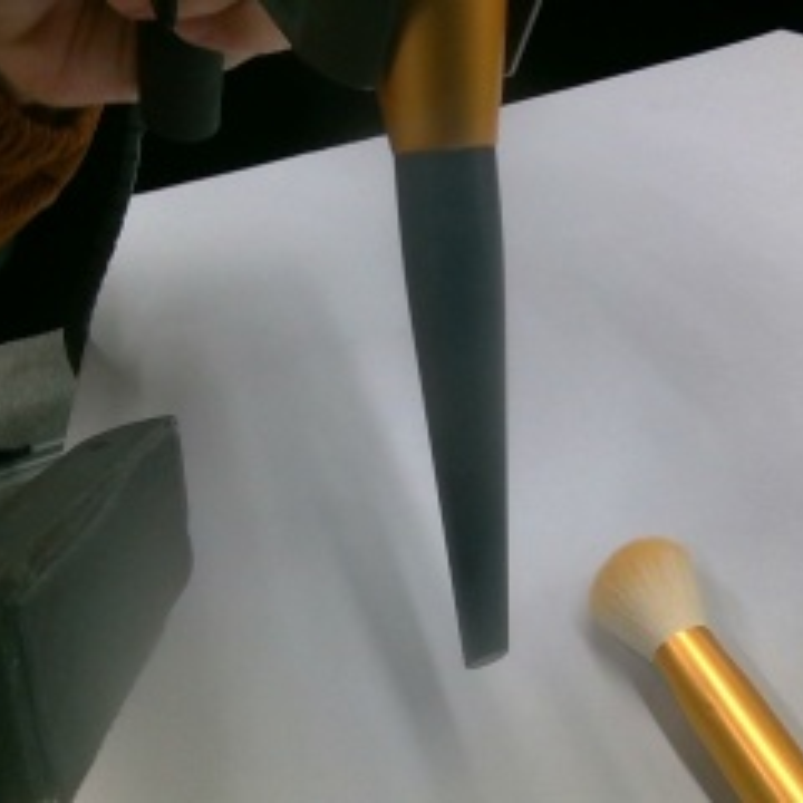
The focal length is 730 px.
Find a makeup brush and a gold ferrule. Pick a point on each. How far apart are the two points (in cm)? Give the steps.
Makeup brush: pixel (647, 600), depth ≈ 17.8 cm
Gold ferrule: pixel (757, 757), depth ≈ 15.4 cm
Gap in the image plane ≈ 3.2 cm
Depth gap = 17.8 − 15.4 = 2.4 cm
Straight-line distance = √(gap in the image plane² + depth gap²) = √(3.2² + 2.4²) = 4.0 cm
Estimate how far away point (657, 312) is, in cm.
30.3
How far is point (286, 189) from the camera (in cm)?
46.1
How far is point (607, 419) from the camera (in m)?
0.260
